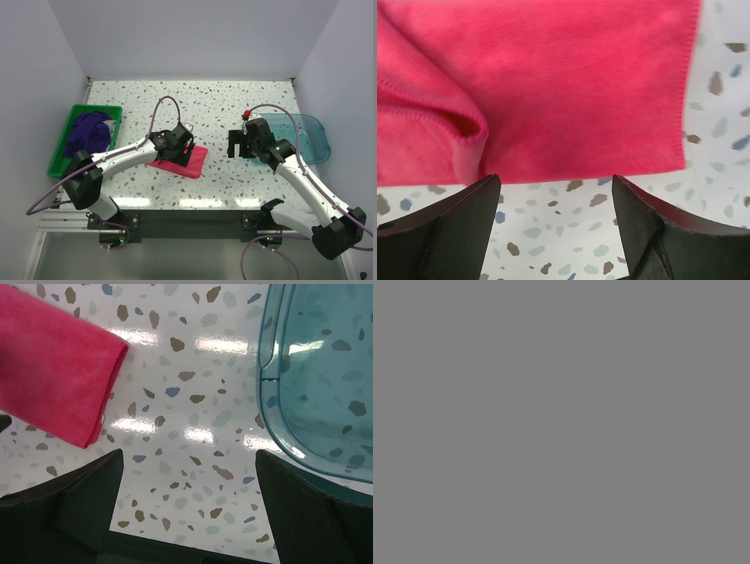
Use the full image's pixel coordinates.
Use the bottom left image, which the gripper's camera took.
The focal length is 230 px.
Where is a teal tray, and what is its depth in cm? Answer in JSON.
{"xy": [314, 371], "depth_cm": 26.0}
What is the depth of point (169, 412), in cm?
29.5
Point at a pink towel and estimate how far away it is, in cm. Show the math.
Location: (52, 371)
Opposite edges: (22, 419), (70, 314)
Apparent size = sqrt((70 - 22)^2 + (419 - 314)^2) = 115 px
Actual size: about 15.4 cm
Distance = focal length * actual size / apparent size = 230 * 15.4 / 115 = 30.8 cm
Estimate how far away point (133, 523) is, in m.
0.338
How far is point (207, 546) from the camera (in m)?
0.327
